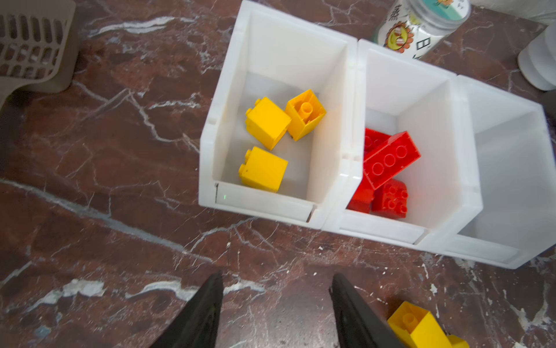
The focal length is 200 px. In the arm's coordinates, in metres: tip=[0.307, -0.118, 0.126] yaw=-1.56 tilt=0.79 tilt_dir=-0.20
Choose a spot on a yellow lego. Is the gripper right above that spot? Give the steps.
Yellow lego: pixel (263, 169)
Where the gripper would land: (253, 259)
Offset right in the picture: about 0.004 m
Offset up in the picture: about 0.080 m
Picture right, in the arm's axes = (cos(yaw), sin(yaw)) = (cos(-1.56), sin(-1.56)) = (0.011, -1.000)
Picture up, in the arm's axes = (-sin(yaw), cos(yaw)) = (1.000, 0.011)
Move = offset right * picture right + offset up * picture up = 0.004 * (0.011, -1.000) + 0.080 * (1.000, 0.011) = (0.080, -0.003) m
Target = tip + move = (0.307, -0.118) + (0.080, -0.003) = (0.387, -0.121) m
Length of the move = sqrt(0.080^2 + (-0.003)^2) = 0.080 m
Lined up (within 0.02 m)? 0.080 >= 0.02, so no
